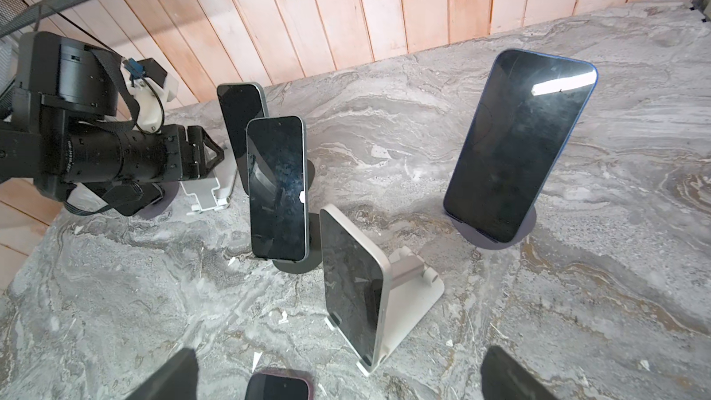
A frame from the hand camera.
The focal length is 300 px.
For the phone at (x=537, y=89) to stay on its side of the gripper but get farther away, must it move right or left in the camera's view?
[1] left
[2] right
2
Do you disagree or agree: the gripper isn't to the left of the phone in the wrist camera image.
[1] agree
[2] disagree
2
